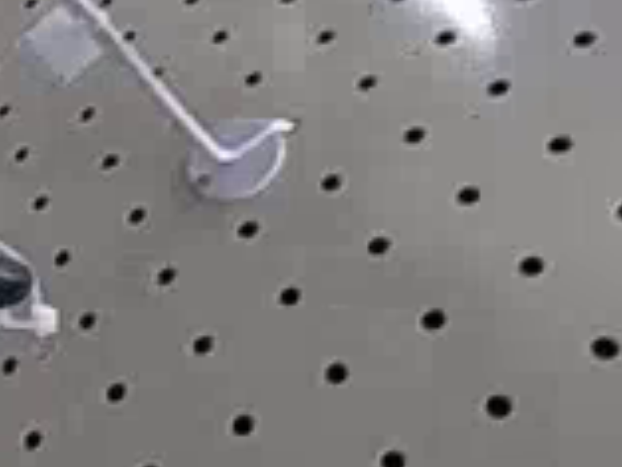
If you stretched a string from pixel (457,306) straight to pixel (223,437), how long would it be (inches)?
2.8 inches
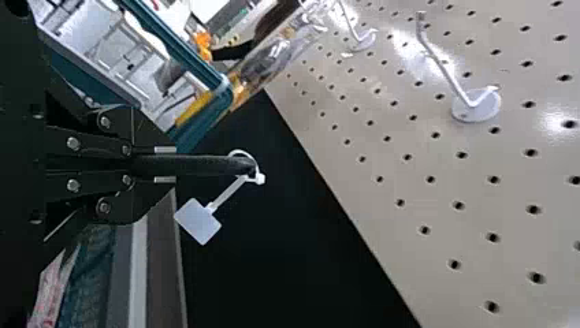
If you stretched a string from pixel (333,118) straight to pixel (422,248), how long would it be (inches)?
6.7 inches
